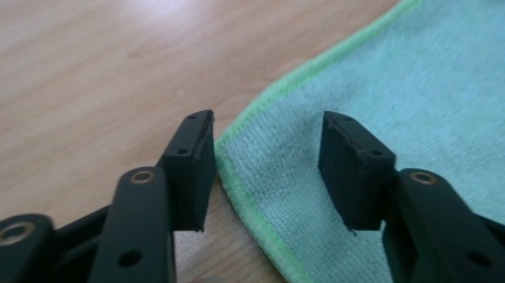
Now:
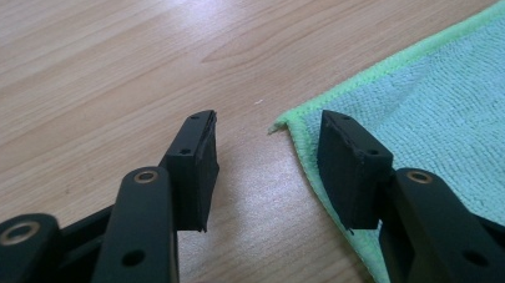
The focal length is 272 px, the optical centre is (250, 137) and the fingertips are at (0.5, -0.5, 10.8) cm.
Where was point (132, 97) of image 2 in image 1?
[58, 94]
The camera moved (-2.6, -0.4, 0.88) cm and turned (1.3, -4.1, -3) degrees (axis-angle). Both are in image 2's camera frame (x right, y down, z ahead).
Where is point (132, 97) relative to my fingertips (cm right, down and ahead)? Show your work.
Match in image 1: (58, 94)
Lens distortion: small
Without the rotation = (58, 94) rotated by (-1.3, 4.1, 3) degrees = (89, 93)
Parallax in x = 89 - 132 = -43 px
Pixels from centre = 89 - 250 = -161 px
Depth = (focal length × move right - pixels from centre × move ahead) / parallax = (272 × (-2.6) - (-161) × 0.88) / (-43) = (-707.2 - (-141.68)) / (-43) = -565.52 / (-43) = 13.2 cm
Right of the camera = (x - centre x) × depth / focal length = (132 - 250) × 13.2 / 272 = -5.7 cm
Down from the camera = (y - centre y) × depth / focal length = (97 - 137) × 13.2 / 272 = -1.9 cm
From the fingertips = (right, down, depth) - fingertips = (-5.7, -1.9, 13.2) - (0.5, -0.5, 10.8) = (-6.2, -1.4, 2.4) cm
Between the fingers? no
